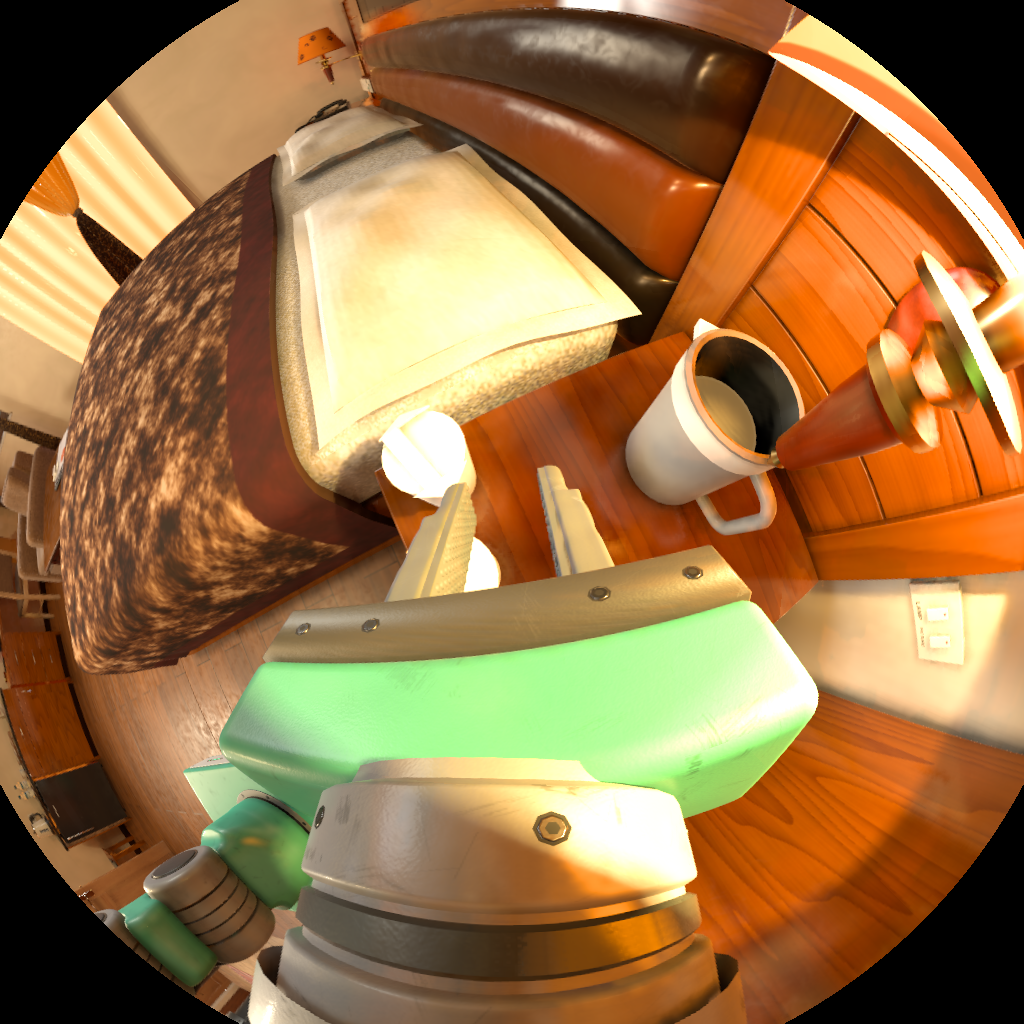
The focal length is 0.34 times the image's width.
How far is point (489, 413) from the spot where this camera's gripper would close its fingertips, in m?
0.28

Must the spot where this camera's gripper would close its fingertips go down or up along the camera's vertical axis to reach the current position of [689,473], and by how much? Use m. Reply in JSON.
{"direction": "up", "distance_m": 0.026}

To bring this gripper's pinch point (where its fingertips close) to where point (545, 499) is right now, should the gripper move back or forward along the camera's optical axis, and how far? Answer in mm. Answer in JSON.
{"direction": "back", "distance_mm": 44}

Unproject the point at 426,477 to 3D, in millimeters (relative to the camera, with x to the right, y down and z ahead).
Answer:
(-76, -31, 305)

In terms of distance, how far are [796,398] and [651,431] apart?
0.15 metres

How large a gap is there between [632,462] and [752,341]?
196 mm

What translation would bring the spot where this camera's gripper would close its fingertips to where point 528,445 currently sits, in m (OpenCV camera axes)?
(0.024, -0.073, 0.239)

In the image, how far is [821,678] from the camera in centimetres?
46.5

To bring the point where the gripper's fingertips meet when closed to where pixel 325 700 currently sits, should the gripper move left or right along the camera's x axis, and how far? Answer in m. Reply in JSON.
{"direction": "left", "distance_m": 0.031}

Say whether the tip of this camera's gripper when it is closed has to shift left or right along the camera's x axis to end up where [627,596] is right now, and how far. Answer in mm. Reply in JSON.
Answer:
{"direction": "right", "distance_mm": 26}

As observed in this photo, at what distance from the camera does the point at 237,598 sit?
639mm

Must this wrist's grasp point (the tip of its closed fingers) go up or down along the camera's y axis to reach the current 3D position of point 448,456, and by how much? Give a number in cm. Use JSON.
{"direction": "up", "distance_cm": 4.1}

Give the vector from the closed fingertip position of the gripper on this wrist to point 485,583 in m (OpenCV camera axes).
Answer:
(-0.019, 0.069, 0.106)

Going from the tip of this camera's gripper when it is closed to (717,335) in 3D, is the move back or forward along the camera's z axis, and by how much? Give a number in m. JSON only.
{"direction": "forward", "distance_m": 0.045}

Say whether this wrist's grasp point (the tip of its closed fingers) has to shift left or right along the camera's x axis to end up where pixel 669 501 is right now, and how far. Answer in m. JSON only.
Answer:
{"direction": "right", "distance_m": 0.189}

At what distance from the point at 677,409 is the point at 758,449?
11.3cm

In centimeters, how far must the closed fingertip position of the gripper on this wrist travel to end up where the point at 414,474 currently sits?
14.9

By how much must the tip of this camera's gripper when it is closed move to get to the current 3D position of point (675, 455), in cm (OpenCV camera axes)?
(15.0, -4.2, 10.2)

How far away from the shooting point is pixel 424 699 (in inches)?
1.99

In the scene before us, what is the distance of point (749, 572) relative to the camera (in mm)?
387
